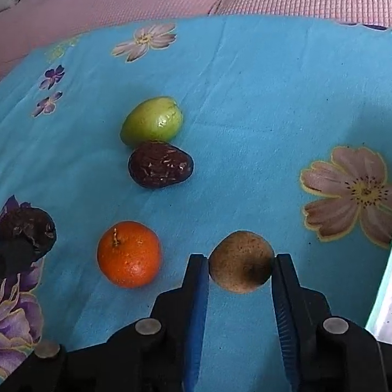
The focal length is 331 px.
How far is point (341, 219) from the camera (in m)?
0.184
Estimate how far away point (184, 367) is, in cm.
6.9
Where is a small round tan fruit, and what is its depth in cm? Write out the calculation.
Position in the image: (242, 262)
Edge pixels: (219, 286), (265, 240)
Apparent size = sqrt((265 - 219)^2 + (286 - 240)^2) = 65 px
Real size: about 2.5 cm
Distance = focal length * real size / apparent size = 331 * 2.5 / 65 = 12.7 cm
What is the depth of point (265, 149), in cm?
22.8
